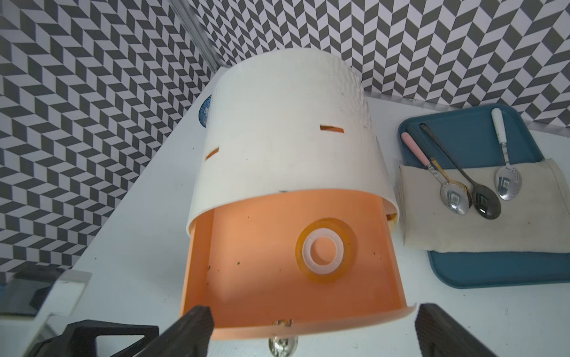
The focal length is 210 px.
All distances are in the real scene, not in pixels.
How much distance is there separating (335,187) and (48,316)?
0.880 feet

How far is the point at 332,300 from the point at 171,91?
27.50 inches

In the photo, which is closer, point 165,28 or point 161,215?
point 161,215

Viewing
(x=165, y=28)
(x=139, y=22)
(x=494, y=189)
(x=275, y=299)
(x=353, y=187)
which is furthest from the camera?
(x=165, y=28)

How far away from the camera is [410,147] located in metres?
0.407

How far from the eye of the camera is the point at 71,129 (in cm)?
49.1

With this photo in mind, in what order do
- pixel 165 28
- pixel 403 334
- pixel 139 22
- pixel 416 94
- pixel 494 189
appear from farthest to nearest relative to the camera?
pixel 165 28, pixel 139 22, pixel 416 94, pixel 494 189, pixel 403 334

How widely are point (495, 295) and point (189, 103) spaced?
845 millimetres

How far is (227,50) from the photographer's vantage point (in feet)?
2.092

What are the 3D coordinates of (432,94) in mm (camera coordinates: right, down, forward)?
(318, -167, 448)

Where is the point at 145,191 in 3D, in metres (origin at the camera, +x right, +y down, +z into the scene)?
(-0.337, 0.032, 0.541)

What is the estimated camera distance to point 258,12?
49.1 centimetres

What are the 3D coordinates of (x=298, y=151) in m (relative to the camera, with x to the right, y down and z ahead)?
(0.012, -0.020, 0.177)

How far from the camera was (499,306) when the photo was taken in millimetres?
282

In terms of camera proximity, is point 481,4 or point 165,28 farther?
point 165,28

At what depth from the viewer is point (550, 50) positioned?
0.302 meters

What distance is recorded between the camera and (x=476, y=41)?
34.0cm

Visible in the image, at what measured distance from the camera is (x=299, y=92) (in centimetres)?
21.1

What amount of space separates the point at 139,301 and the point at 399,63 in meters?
0.676

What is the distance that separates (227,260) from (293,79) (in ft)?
0.608

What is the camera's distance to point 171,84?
66.3cm

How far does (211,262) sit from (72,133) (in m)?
0.495

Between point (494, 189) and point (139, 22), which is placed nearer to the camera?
point (494, 189)
